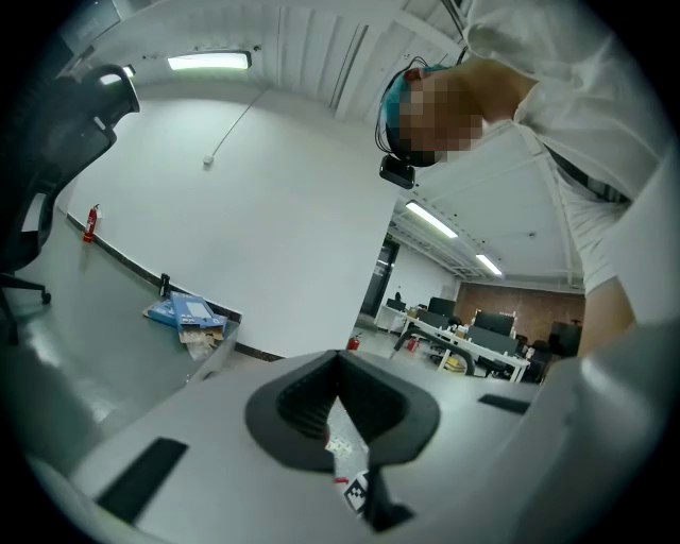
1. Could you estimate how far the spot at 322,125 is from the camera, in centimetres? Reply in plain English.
The spot at 322,125 has a depth from the camera of 132.9 cm.
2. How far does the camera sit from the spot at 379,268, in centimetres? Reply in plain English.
From the lens, the spot at 379,268 is about 442.9 cm away.
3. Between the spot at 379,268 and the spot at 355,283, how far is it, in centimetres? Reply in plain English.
The spot at 355,283 and the spot at 379,268 sit about 307.9 cm from each other.
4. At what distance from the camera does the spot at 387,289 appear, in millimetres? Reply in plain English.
The range from the camera to the spot at 387,289 is 4464 mm.
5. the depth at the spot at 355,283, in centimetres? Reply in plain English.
The spot at 355,283 sits 151.6 cm from the camera.
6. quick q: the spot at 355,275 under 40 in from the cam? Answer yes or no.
no
